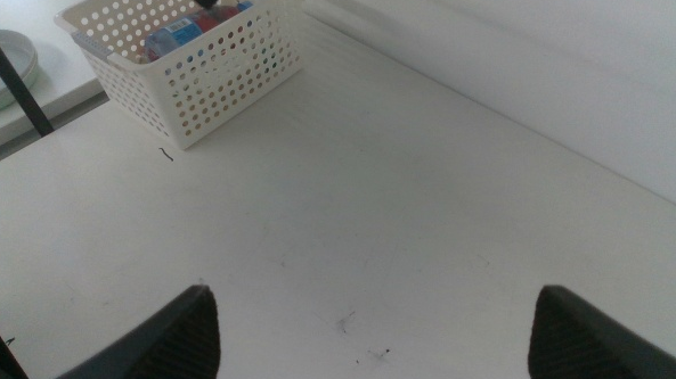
### Pixel (43,303) and pixel (387,54): which is further from the camera?
pixel (387,54)

### Work out whether pixel (73,17) or pixel (310,85) is the more distant one.
pixel (310,85)

### What distance is pixel (174,82) from the camera at? No need to be exact.
around 0.59 m

### Pixel (405,19) is how far from pixel (73,17)? No need to be exact.
around 0.43 m

### Tell me the distance between the camera and pixel (405,19). No need to be exact.
around 0.72 m

